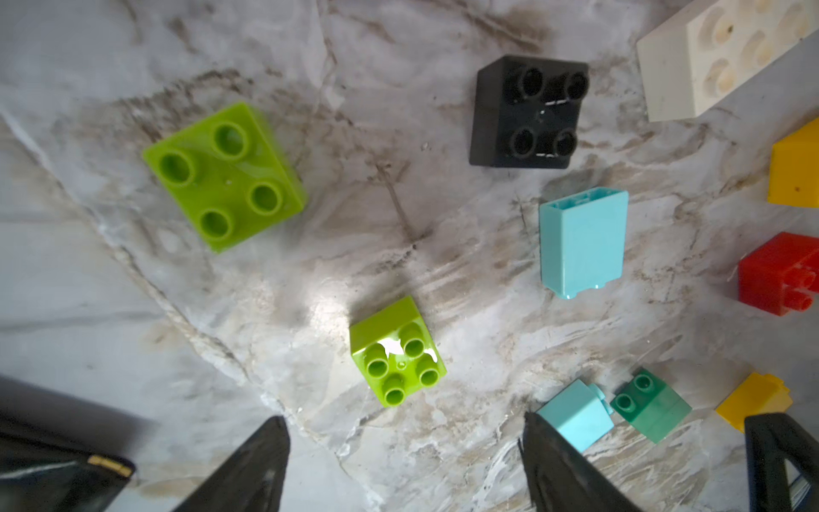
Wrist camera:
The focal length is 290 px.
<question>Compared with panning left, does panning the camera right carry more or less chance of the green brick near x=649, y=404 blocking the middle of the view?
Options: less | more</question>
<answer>more</answer>
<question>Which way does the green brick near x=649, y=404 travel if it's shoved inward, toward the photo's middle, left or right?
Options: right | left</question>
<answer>left</answer>
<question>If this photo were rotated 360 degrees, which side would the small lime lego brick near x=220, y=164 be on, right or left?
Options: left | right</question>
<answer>left</answer>
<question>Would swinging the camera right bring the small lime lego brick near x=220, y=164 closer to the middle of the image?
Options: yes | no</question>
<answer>no</answer>
